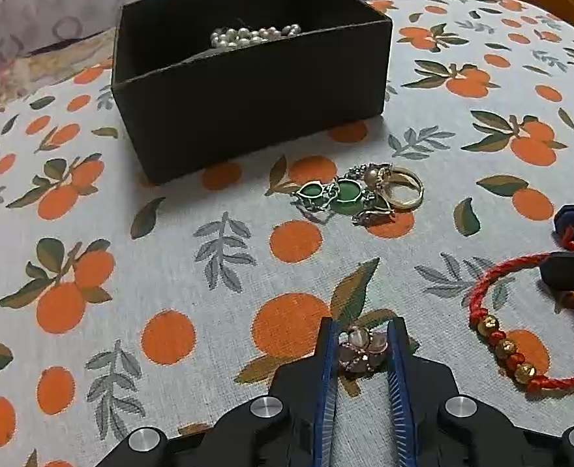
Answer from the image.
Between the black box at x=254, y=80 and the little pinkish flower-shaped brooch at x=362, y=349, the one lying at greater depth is the black box.
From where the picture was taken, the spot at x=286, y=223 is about 17 cm away.
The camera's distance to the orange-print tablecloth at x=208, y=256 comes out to 16 cm.
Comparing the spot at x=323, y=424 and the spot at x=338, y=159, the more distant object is the spot at x=338, y=159.
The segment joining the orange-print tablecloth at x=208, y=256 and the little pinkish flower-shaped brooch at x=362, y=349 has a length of 7 cm.
